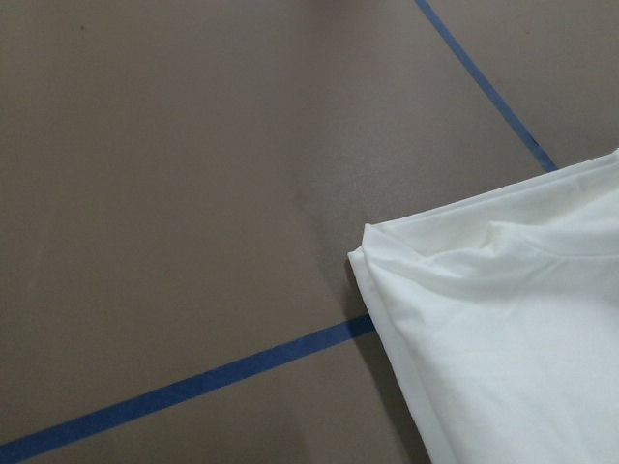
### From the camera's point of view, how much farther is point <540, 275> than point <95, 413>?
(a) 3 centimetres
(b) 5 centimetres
b

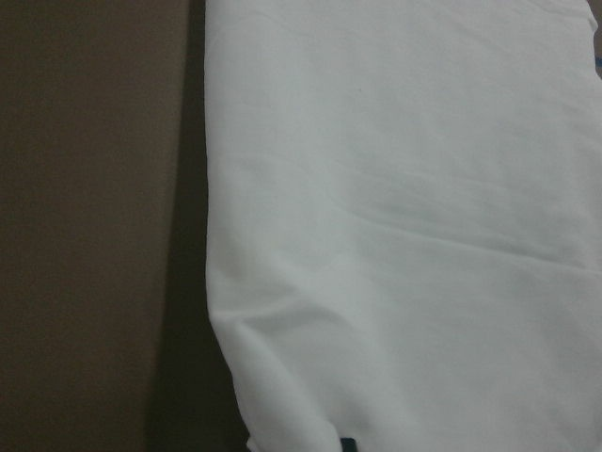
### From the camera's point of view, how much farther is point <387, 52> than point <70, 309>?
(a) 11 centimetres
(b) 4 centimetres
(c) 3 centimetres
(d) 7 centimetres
a

